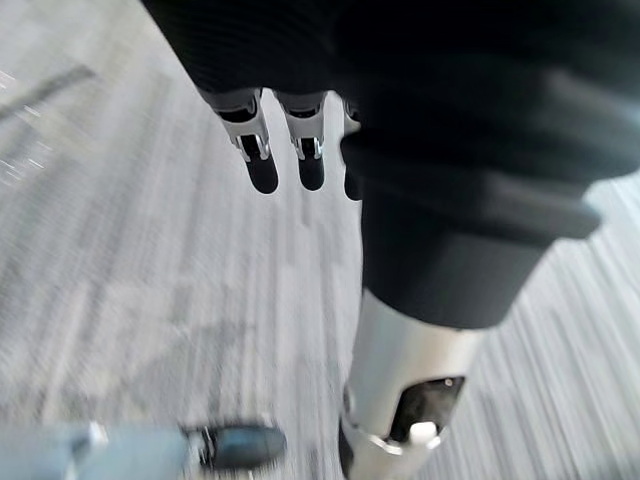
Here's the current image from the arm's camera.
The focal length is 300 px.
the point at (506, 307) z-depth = 68 mm.
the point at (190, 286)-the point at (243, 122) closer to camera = The point at (243, 122).
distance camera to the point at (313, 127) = 164 mm.
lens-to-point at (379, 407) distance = 83 mm.
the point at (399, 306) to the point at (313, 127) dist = 123 mm.
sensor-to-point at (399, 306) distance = 70 mm.
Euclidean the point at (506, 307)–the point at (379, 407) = 44 mm.
